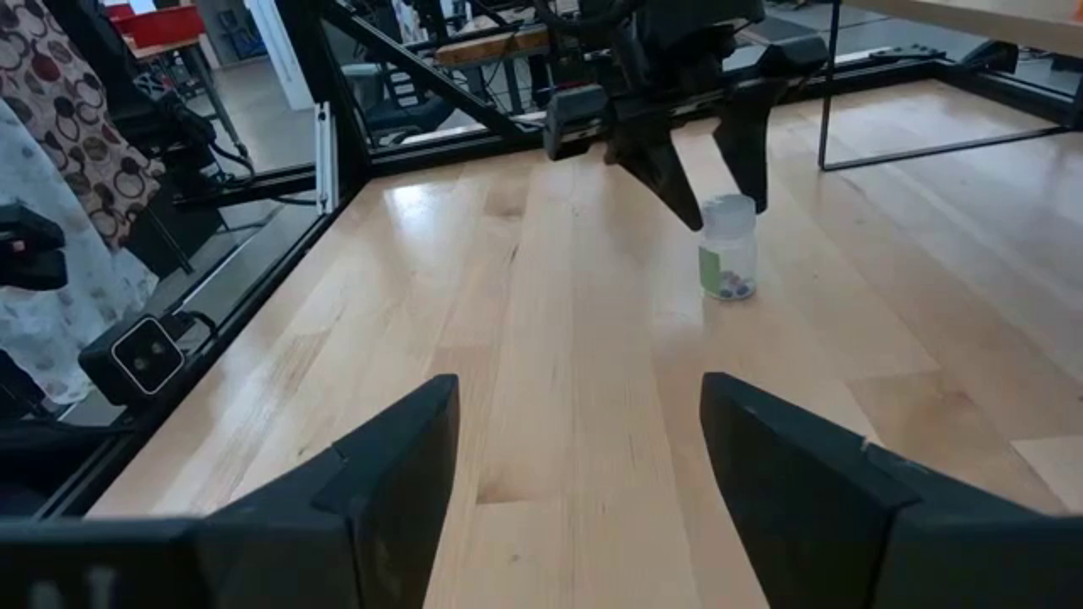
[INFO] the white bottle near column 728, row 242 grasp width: 34 mm.
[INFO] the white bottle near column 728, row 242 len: 67 mm.
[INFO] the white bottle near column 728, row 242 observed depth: 339 mm.
